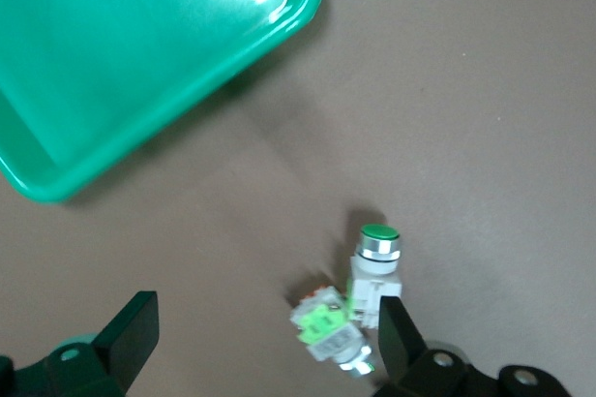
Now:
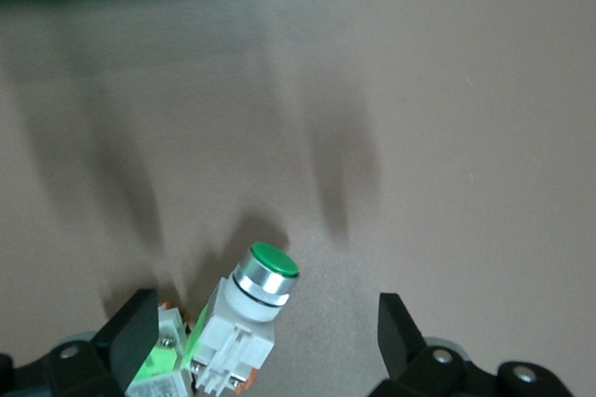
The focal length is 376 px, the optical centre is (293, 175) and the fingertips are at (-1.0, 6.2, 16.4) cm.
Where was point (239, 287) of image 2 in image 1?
[363, 257]
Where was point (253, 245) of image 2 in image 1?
[362, 228]
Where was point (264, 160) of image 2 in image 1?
[345, 171]
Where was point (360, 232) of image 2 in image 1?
[432, 191]
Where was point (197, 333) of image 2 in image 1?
[350, 293]
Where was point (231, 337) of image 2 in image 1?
[372, 289]
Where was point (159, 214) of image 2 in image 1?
[295, 232]
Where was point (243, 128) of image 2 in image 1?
[324, 157]
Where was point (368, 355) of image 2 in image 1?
[478, 274]
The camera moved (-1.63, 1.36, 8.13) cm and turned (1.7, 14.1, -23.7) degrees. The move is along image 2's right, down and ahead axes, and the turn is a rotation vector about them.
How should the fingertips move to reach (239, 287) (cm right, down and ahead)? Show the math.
In image 1: (363, 257)
Lens distortion: small
With the camera's turn undone = (363, 257) rotated by (-1.7, -14.1, 23.7) degrees = (231, 271)
Parallax in y = 271 - 287 = -16 px
Pixels from centre = 271 - 175 = 96 px
Depth = (focal length * move down - pixels from centre * move ahead) / parallax = (376 * 1.36 - 96 * 8.13) / (-16) = (511.36 - 780.48) / (-16) = -269.12 / (-16) = 16.8 cm
Right of the camera = (x - centre x) * depth / focal length = (239 - 293) * 16.8 / 376 = -2.4 cm
Down from the camera = (y - centre y) * depth / focal length = (287 - 175) * 16.8 / 376 = 5.0 cm
From the fingertips = (right, down, depth) - fingertips = (-2.4, 5.0, 16.8) - (-1.0, 6.2, 16.4) = (-1.4, -1.2, 0.4) cm
Between the fingers? maybe
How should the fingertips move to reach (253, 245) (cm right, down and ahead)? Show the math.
In image 1: (362, 228)
Lens distortion: small
With the camera's turn undone = (362, 228) rotated by (-1.7, -14.1, 23.7) degrees = (242, 243)
Parallax in x = 242 - 253 = -11 px
Pixels from centre = 242 - 293 = -51 px
Depth = (focal length * move right - pixels from centre * move ahead) / parallax = (376 * (-1.63) - (-51) * 8.13) / (-11) = (-612.88 - (-414.63)) / (-11) = -198.25 / (-11) = 18.0 cm
Right of the camera = (x - centre x) * depth / focal length = (253 - 293) * 18.0 / 376 = -1.9 cm
Down from the camera = (y - centre y) * depth / focal length = (245 - 175) * 18.0 / 376 = 3.4 cm
From the fingertips = (right, down, depth) - fingertips = (-1.9, 3.4, 18.0) - (-1.0, 6.2, 16.4) = (-0.9, -2.8, 1.6) cm
Between the fingers? no
